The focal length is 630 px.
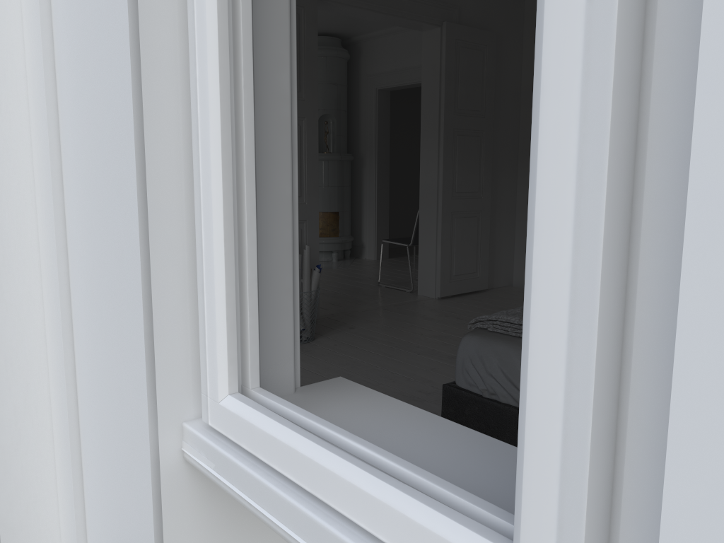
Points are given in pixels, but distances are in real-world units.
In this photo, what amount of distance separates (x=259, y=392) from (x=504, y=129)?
5656 mm

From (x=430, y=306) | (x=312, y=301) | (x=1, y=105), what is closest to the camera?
(x=1, y=105)

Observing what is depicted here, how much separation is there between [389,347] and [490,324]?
5.78ft

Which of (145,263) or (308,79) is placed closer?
(145,263)

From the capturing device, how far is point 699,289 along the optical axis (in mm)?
268

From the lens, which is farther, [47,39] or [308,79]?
[308,79]

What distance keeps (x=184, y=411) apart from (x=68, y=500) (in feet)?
3.91

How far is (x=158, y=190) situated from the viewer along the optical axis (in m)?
0.67

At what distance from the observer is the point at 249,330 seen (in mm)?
669

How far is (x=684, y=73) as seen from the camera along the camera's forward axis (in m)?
0.30

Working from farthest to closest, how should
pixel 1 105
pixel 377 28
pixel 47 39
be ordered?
pixel 377 28 > pixel 1 105 > pixel 47 39

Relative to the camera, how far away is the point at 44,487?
1.73 m

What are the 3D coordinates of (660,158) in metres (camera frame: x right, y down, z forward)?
(0.15, -0.06, 0.31)

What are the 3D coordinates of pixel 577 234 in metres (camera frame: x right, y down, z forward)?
(0.11, -0.02, 0.32)

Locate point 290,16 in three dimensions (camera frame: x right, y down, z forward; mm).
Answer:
(-86, -307, 763)

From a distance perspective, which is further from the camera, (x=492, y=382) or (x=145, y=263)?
(x=492, y=382)

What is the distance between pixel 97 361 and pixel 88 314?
0.37ft

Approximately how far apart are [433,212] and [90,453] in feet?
14.0

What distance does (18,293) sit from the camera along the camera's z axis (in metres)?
1.63

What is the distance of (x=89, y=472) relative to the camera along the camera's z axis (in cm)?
158

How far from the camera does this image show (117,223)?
4.11ft

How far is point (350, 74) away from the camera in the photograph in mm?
8079

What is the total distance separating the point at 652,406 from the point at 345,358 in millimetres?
3491
